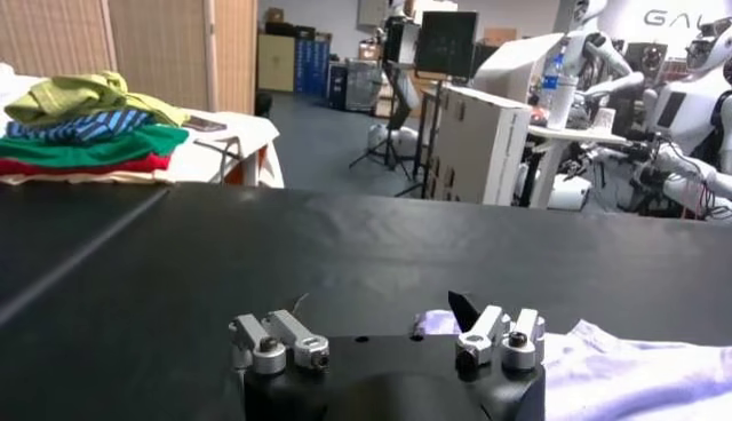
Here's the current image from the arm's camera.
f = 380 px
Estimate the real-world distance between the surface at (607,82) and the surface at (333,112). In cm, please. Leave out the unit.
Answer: 395.8
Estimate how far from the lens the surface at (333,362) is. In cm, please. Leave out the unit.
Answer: 15.9
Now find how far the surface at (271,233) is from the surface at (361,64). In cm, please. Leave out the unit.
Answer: 583.3
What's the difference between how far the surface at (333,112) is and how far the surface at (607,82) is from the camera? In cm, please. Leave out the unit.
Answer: 329.8
